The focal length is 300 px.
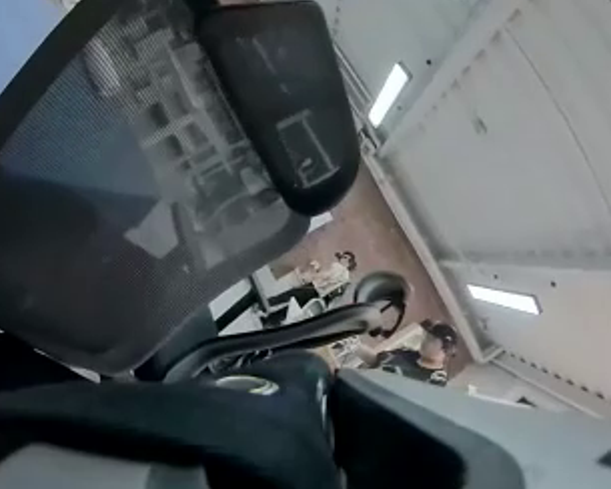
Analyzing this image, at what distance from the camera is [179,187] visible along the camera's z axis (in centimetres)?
42.8

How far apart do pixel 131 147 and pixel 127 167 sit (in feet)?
0.090

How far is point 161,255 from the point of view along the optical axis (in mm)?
464

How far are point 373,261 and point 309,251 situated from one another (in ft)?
3.299

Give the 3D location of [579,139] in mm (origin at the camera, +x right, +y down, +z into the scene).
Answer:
(1890, -700, 1553)

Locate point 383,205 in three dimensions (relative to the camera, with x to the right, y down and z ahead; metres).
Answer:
(1.229, -0.611, 4.634)

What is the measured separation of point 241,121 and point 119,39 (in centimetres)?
20.2

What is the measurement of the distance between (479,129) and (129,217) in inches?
119.79

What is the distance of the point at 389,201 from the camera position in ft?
15.055

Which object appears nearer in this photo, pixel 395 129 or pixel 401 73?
pixel 401 73

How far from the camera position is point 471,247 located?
380.1 centimetres

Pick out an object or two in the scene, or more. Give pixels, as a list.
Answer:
- black bag (27,425)

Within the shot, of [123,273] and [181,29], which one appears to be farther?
[123,273]

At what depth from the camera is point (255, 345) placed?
2.436 ft

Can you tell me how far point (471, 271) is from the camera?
3.971 metres

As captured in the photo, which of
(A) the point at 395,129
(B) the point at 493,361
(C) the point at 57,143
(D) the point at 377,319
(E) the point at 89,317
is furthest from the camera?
(B) the point at 493,361

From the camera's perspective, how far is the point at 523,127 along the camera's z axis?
1996 millimetres

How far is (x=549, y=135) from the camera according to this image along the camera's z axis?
1793mm
